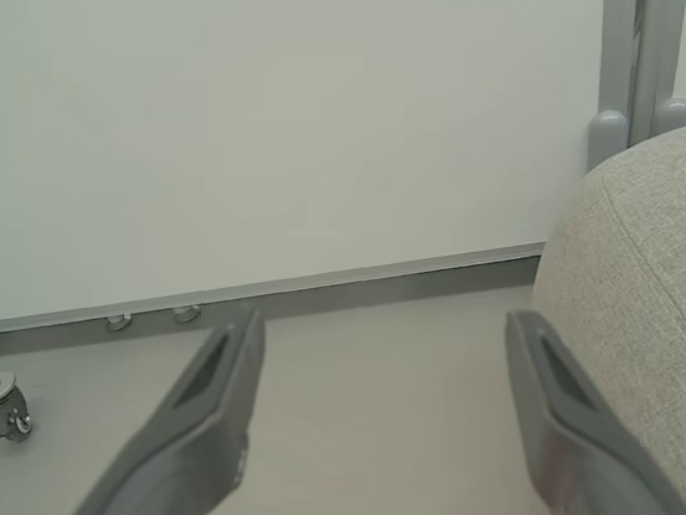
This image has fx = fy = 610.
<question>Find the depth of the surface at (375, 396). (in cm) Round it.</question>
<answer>Maybe 66 centimeters.</answer>
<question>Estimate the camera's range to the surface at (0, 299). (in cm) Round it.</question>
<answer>78 centimeters or so.</answer>
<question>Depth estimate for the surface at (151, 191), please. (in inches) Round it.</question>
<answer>I'd say 27 inches.</answer>
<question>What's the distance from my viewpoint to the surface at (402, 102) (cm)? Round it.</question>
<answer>The camera is 62 centimeters from the surface at (402, 102).</answer>
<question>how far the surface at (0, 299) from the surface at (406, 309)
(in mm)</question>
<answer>~516 millimeters</answer>
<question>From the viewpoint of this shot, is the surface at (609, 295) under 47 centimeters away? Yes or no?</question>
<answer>yes</answer>
